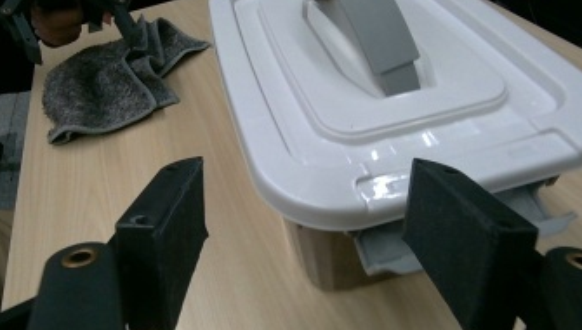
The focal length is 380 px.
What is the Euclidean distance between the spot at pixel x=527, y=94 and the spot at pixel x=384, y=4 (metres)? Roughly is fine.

I get 0.08 m.

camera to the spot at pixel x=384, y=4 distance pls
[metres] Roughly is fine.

Somewhere near 0.19 m.

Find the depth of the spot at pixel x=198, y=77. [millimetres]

The depth is 445 mm.

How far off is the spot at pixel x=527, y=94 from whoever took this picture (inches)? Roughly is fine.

8 in, roughly.

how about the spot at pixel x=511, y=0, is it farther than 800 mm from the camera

Yes.

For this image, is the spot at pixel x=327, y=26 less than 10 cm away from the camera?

No.

